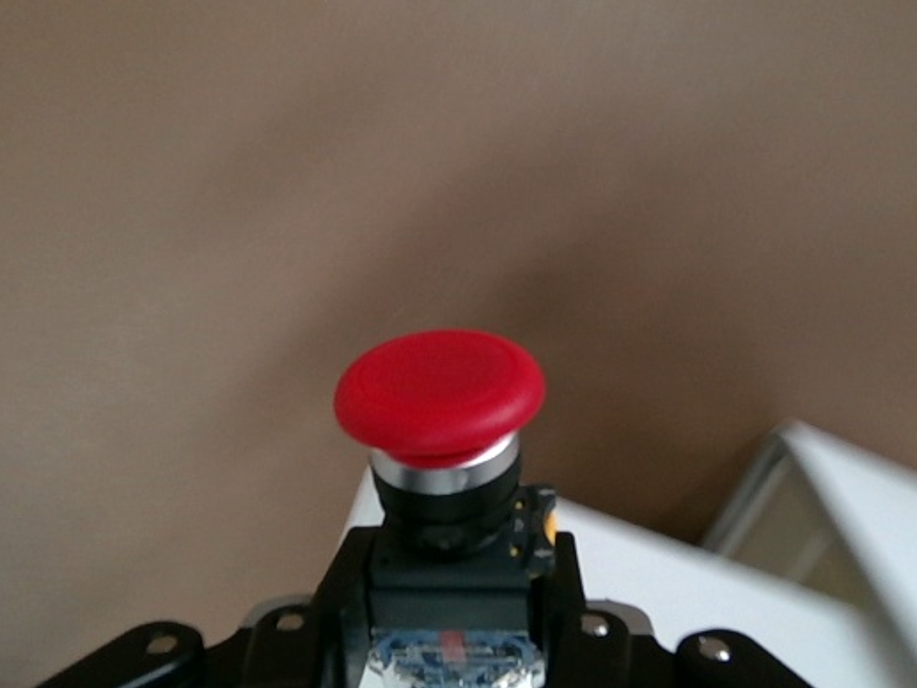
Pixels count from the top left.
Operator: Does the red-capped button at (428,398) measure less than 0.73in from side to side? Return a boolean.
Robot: False
